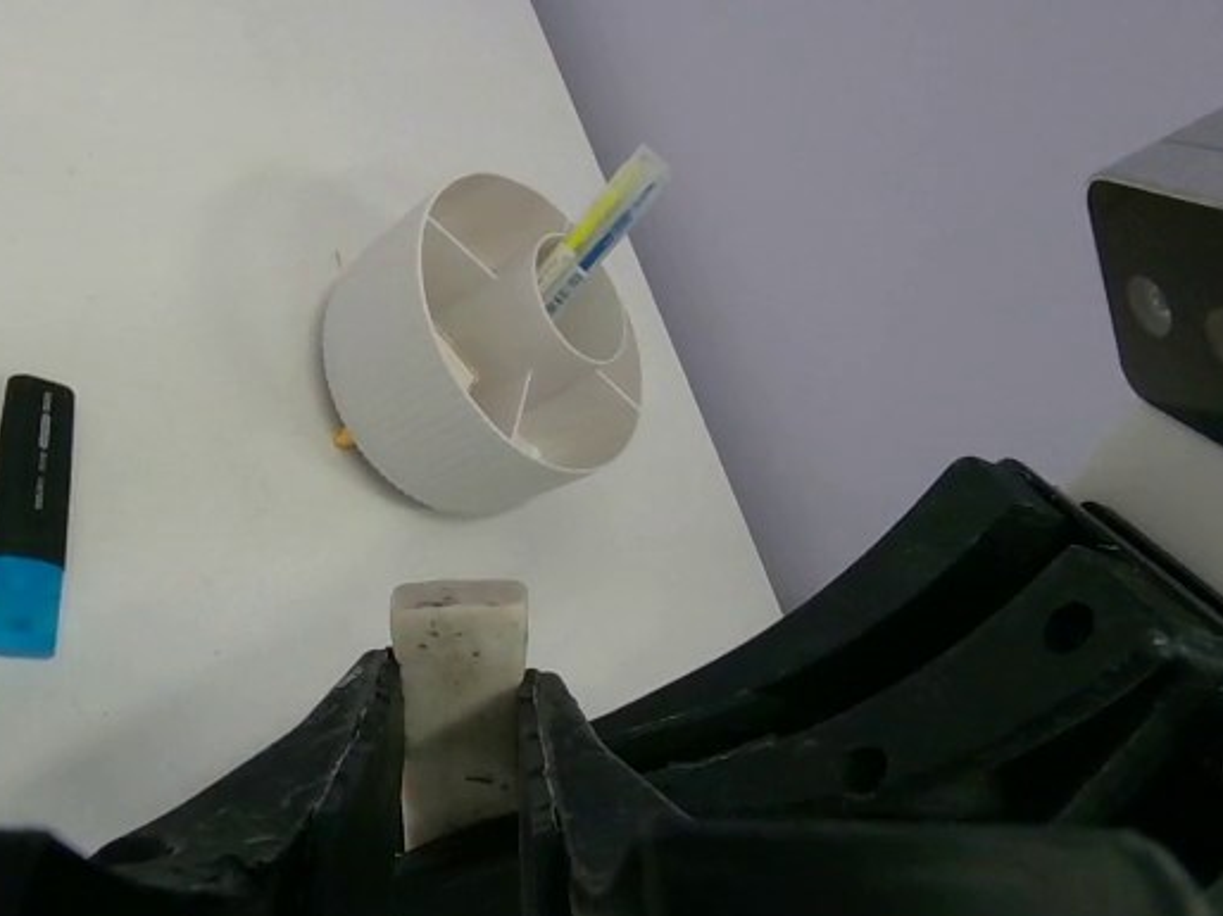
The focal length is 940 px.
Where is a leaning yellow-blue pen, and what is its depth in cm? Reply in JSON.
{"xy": [600, 215], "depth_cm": 40.7}
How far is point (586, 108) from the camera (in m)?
0.73
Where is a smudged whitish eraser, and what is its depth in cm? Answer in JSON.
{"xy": [458, 638], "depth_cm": 13.9}
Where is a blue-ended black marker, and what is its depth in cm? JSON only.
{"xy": [27, 510], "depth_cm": 32.7}
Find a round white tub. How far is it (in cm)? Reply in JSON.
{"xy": [424, 429], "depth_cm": 40.9}
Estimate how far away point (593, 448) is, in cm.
46.6
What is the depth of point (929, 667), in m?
0.14
